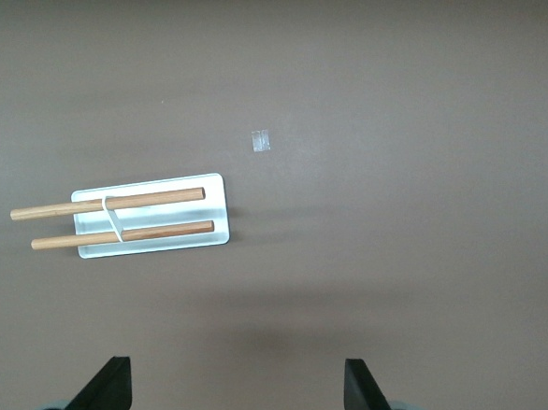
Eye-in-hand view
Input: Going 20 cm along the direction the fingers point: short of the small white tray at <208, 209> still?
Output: Yes.
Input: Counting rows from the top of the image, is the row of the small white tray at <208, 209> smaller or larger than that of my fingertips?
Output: The row number is smaller for the small white tray at <208, 209>.
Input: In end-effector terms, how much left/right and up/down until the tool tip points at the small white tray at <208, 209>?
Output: Needs 7 cm to the left and 6 cm up to point at the small white tray at <208, 209>.
